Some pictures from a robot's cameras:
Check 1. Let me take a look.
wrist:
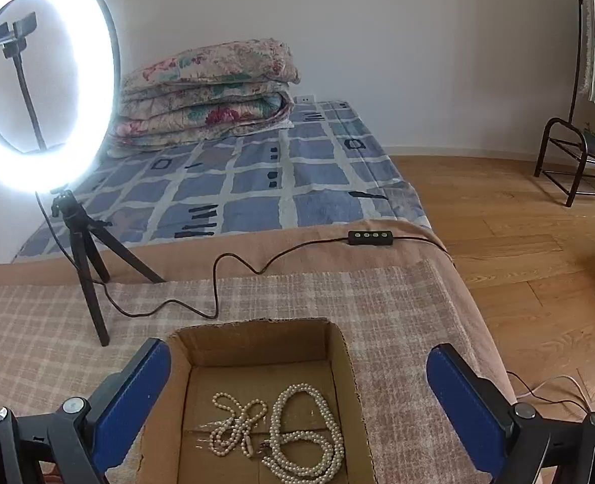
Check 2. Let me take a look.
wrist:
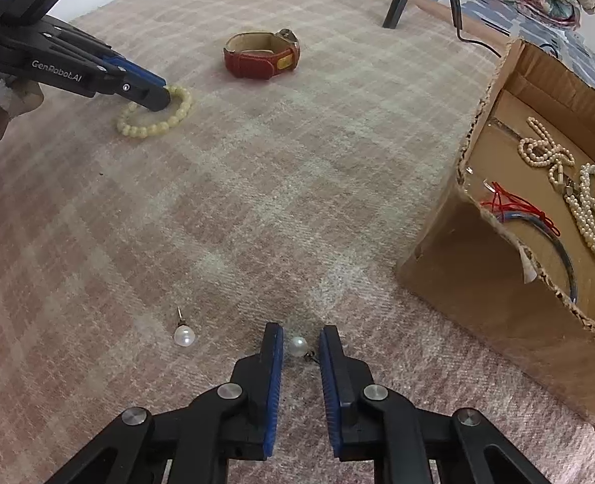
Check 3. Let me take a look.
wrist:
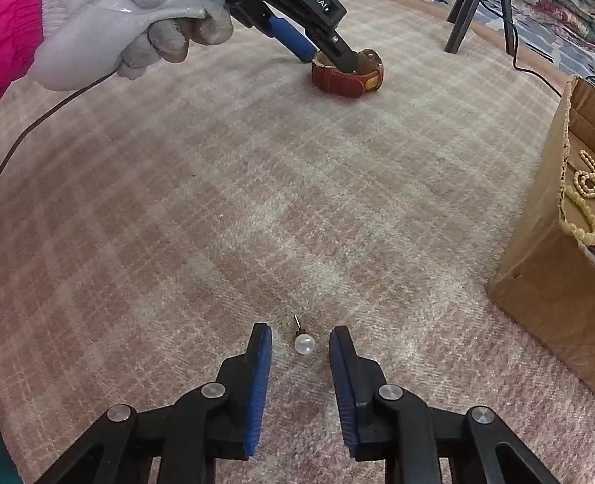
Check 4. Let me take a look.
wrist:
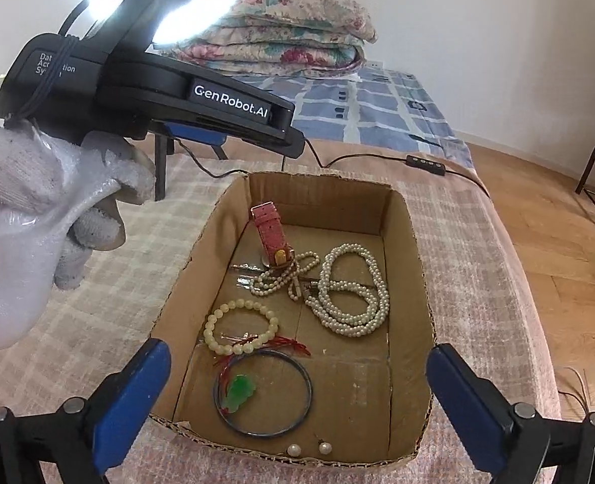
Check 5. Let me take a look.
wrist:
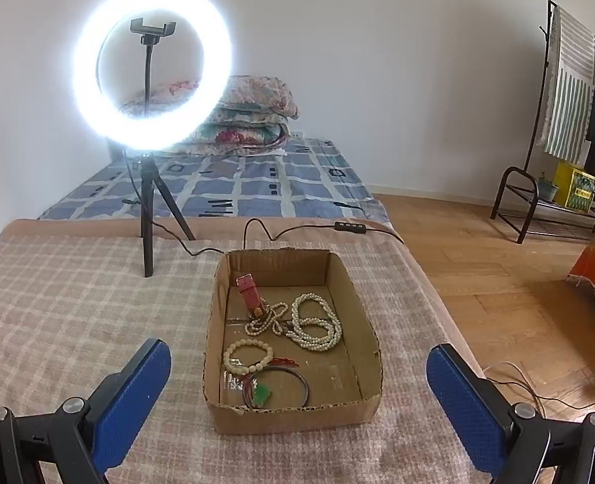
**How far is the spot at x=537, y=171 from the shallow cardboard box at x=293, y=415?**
Approx. 2.152 m

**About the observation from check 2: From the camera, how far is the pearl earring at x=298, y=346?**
Approx. 0.121 m

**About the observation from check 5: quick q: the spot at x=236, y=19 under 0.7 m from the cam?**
No

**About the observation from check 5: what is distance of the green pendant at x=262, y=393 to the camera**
Approx. 0.303 m

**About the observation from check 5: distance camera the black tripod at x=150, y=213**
Approx. 0.485 m

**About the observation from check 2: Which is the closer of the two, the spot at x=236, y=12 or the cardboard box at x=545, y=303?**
The cardboard box at x=545, y=303

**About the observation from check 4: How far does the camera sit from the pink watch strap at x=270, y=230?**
Approx. 0.277 m

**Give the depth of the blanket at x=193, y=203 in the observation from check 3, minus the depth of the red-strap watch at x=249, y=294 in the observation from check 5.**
-0.206 m

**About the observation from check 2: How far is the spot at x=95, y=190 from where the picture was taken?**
Approx. 0.158 m

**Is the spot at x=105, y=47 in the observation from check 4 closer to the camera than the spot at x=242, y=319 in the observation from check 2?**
Yes

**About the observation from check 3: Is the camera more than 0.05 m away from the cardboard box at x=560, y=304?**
Yes

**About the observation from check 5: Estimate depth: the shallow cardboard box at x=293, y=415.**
Approx. 0.240 m

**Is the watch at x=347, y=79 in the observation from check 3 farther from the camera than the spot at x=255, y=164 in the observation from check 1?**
No

